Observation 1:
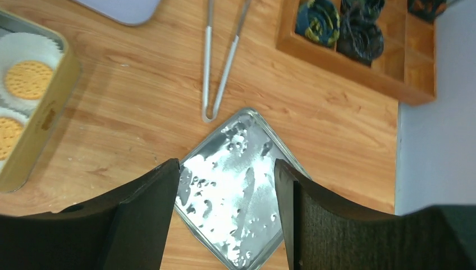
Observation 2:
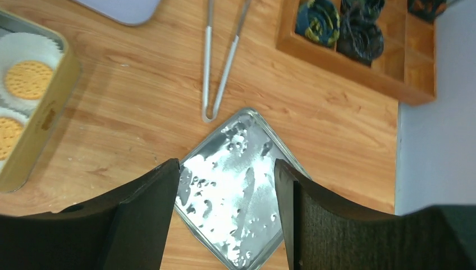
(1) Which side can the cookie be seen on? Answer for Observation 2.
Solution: left
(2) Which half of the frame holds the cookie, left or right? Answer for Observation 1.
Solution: left
